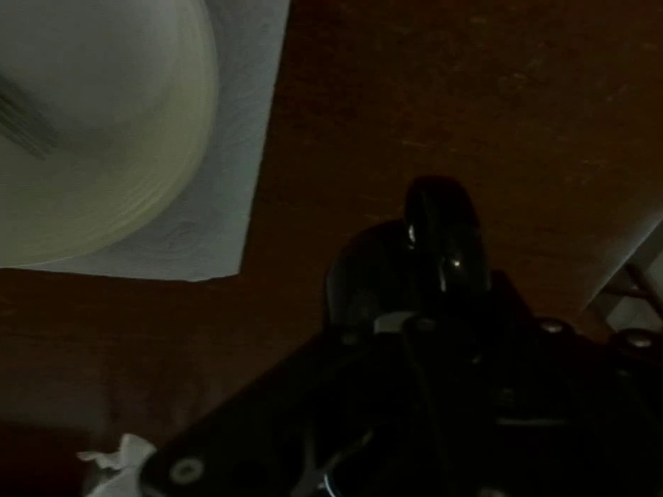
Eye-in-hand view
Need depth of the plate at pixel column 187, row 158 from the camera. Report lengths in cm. 25.6 centimeters
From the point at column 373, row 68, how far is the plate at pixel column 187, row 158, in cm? 10.6 centimeters
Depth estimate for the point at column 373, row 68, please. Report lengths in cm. 27.3 centimeters
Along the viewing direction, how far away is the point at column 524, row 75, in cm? 29.2 centimeters
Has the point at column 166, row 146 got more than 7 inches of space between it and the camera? yes
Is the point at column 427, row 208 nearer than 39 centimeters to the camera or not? yes
